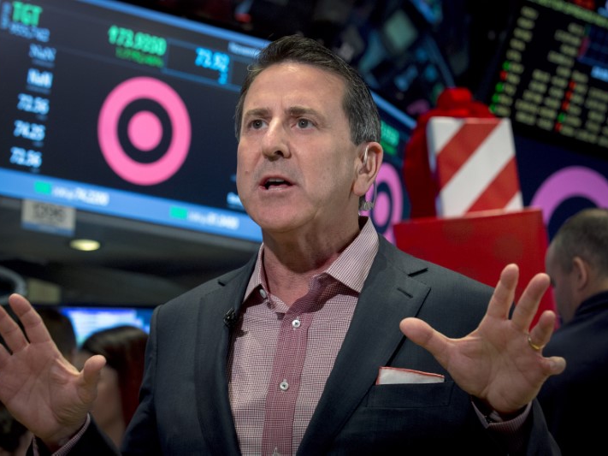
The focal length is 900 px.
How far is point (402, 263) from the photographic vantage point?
2.10 meters

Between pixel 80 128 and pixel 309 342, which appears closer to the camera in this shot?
pixel 309 342

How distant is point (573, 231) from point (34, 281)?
253 centimetres

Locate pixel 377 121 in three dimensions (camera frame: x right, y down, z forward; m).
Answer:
(0.19, -0.28, 2.35)

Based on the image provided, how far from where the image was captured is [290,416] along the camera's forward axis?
6.13 ft

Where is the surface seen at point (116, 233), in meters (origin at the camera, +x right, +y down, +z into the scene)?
(-0.79, 0.03, 3.76)

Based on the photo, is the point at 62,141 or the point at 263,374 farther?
the point at 62,141

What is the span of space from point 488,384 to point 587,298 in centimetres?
196

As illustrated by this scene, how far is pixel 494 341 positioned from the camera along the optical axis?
167 cm

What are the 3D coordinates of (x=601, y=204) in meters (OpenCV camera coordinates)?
(1.88, -0.15, 5.71)

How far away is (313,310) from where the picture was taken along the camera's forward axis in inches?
79.8

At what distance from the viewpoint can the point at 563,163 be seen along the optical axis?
5.60m

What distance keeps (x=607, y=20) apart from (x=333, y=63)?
3.78 meters

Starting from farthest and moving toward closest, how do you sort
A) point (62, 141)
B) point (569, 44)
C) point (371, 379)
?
1. point (569, 44)
2. point (62, 141)
3. point (371, 379)

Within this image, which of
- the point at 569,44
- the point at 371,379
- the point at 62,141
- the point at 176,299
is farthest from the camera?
the point at 569,44

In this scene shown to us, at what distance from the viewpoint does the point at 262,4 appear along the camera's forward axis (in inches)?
184

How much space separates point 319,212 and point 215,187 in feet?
5.92

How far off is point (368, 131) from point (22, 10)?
1.86 m

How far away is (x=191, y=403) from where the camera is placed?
77.9 inches

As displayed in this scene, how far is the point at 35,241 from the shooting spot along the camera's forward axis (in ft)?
12.8

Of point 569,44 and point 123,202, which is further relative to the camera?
point 569,44

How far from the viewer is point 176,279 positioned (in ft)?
14.7

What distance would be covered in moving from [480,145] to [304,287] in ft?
3.11
